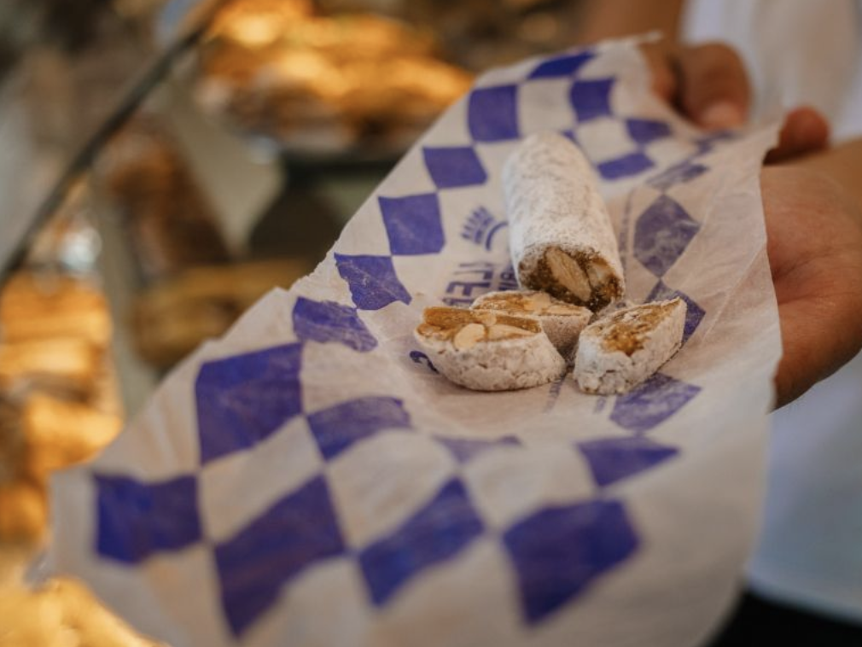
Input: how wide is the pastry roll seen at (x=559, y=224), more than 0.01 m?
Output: Yes
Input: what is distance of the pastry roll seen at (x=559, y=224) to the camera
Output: About 0.421 m
